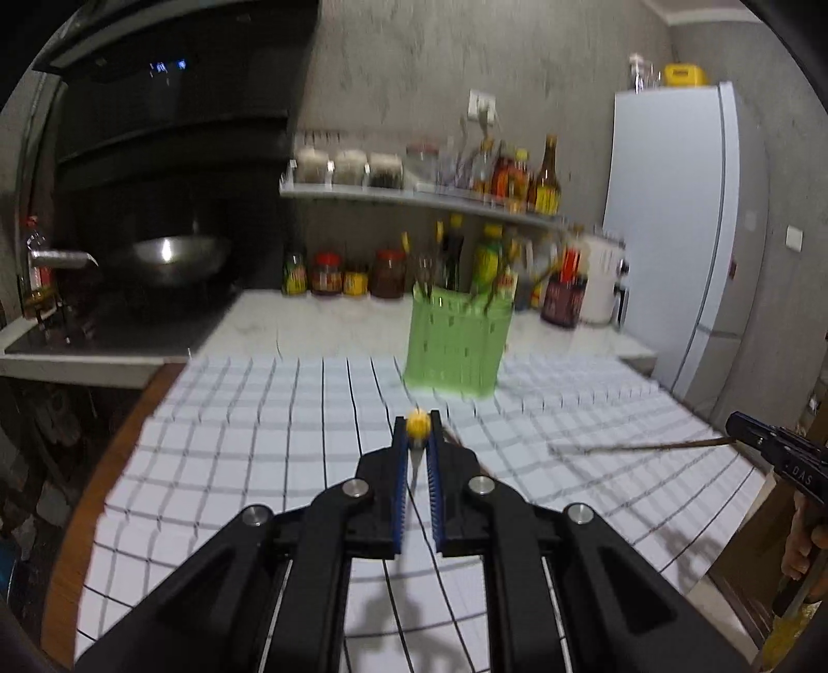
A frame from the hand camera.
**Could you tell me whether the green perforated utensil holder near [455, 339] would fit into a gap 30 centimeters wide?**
yes

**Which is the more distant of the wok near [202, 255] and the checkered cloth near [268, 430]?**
wok

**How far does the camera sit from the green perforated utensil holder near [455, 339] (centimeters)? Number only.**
42.9

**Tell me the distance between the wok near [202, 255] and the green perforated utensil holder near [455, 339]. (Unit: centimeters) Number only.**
54.0

